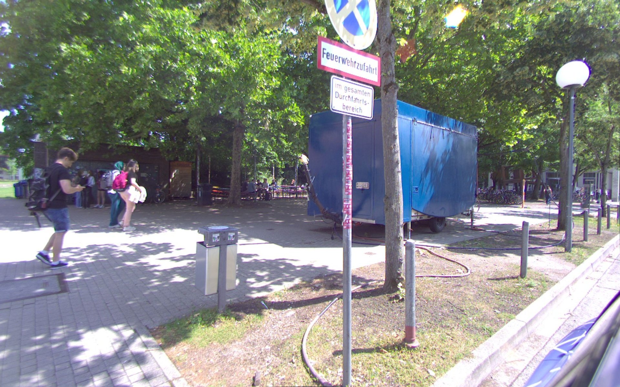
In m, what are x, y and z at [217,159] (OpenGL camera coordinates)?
(-8.06, 2.70, -29.28)

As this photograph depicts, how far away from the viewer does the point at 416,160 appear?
7281mm

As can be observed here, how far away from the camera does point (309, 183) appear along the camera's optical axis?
684 centimetres

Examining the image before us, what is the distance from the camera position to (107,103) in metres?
9.60

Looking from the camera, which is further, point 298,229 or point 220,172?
point 220,172

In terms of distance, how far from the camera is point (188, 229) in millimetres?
7951

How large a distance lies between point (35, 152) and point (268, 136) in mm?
15912

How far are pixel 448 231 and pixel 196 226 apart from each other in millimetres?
6733

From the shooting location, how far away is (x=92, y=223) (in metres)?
8.66

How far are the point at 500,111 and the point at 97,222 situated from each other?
47.7 feet

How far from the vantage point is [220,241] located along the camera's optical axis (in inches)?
263

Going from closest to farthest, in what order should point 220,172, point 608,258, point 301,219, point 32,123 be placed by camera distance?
point 608,258
point 301,219
point 32,123
point 220,172

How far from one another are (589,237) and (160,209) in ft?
48.1

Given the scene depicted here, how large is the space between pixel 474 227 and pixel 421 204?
3.14 meters

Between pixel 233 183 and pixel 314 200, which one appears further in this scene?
pixel 233 183

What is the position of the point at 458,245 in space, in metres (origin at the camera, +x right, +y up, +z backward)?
(3.30, -1.15, -6.94)

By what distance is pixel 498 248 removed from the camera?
6980 mm

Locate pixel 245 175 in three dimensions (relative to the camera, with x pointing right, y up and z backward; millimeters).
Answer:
(-4756, 1054, -25385)

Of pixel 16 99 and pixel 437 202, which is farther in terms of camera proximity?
pixel 16 99

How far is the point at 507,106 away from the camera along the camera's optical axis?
467 inches

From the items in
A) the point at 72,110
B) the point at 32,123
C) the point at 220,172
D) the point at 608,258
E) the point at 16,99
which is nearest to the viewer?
the point at 608,258

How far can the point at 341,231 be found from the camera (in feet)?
27.1

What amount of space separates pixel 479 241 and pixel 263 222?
5732 mm
